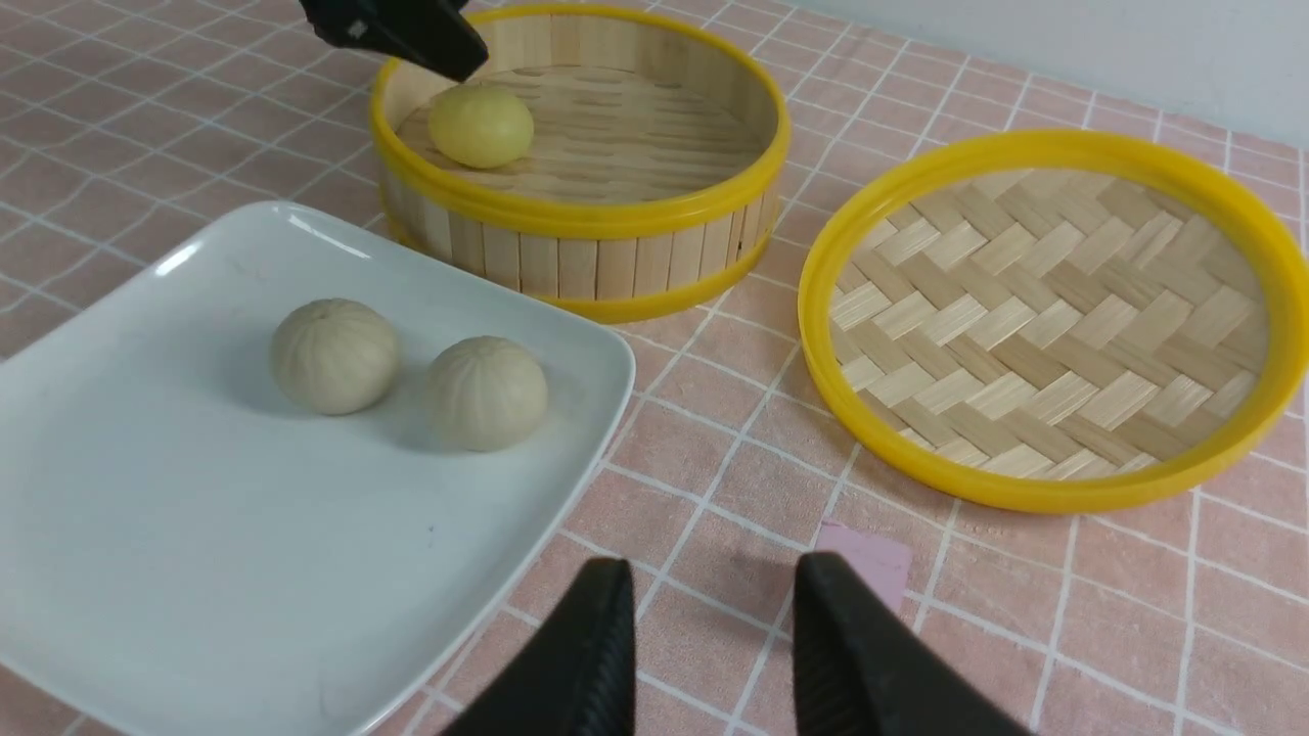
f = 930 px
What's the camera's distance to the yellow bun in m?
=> ~0.486 metres
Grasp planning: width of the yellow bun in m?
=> ~0.054 metres
